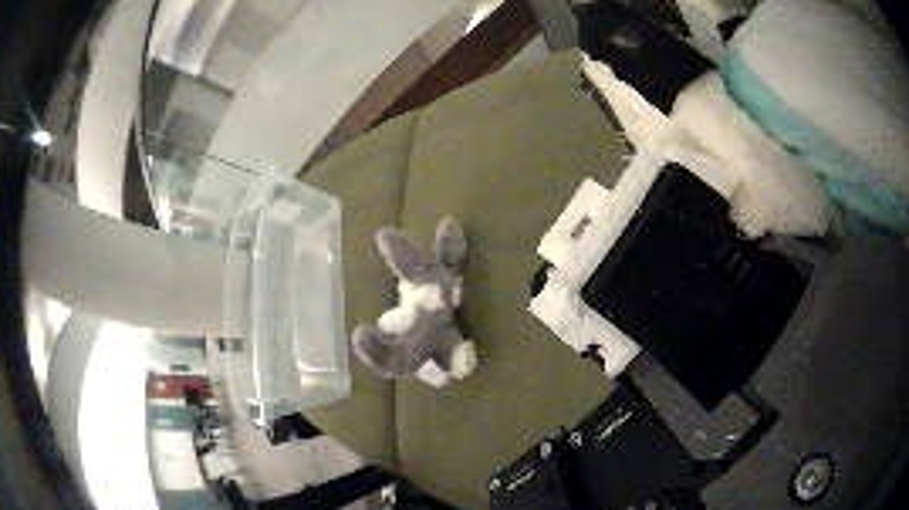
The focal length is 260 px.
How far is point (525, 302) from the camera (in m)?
0.29
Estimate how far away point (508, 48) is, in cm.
396.5
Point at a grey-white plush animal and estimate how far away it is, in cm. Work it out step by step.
Position in the image: (417, 339)
Opposite edges: (404, 238), (416, 376)
Apparent size = √((416 - 404)² + (376 - 238)²) = 139 px
Actual size ≈ 15.6 cm
Distance from the camera = focal length · actual size / apparent size = 260 · 15.6 / 139 = 29.2 cm
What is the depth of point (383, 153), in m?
0.50
